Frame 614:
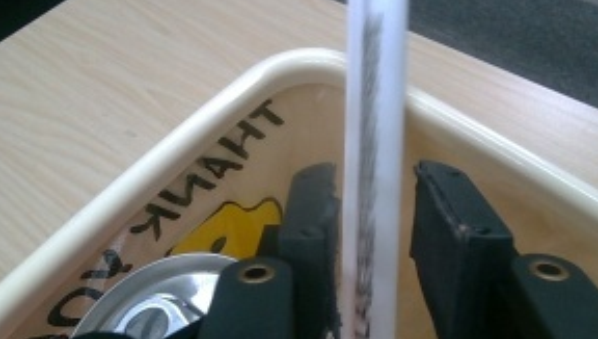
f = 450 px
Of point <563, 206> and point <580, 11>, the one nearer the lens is point <563, 206>.
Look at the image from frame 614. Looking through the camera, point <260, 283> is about 67 mm away.
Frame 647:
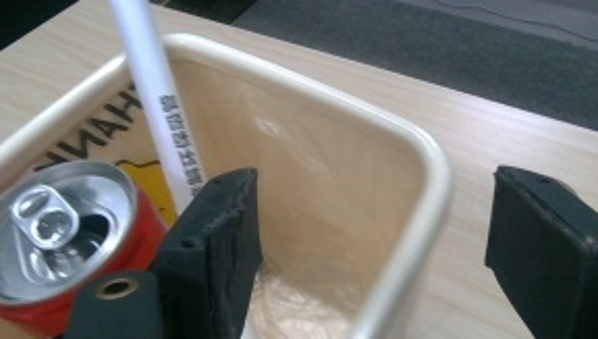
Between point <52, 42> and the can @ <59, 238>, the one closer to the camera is the can @ <59, 238>.
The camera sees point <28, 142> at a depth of 185 mm.
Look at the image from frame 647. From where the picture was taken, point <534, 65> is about 1269 mm away.
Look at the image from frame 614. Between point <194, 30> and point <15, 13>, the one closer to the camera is point <194, 30>.
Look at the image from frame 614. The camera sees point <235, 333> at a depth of 58 mm.
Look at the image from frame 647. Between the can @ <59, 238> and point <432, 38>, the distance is 1414 mm.
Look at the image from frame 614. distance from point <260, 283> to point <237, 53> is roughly 333 mm
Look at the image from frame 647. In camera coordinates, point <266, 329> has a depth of 267 mm.
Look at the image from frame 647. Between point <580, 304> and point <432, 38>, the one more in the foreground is point <580, 304>.
